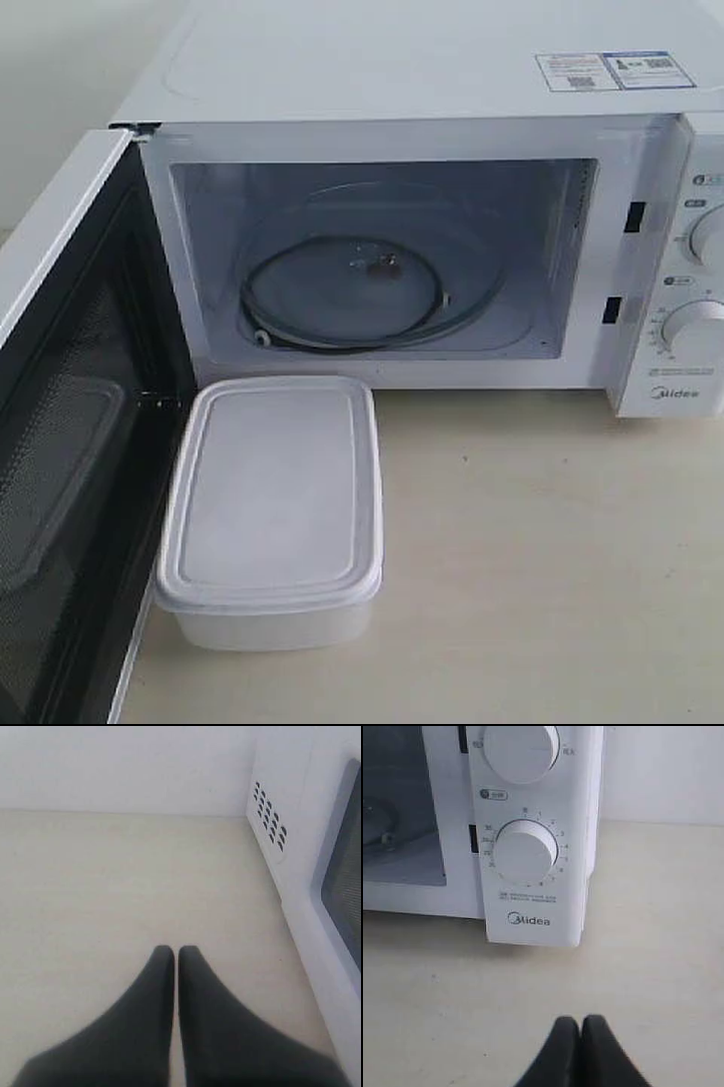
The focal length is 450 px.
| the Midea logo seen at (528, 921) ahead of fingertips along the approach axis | 24.8 cm |
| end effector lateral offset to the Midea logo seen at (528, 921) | Left: 4.2 cm |
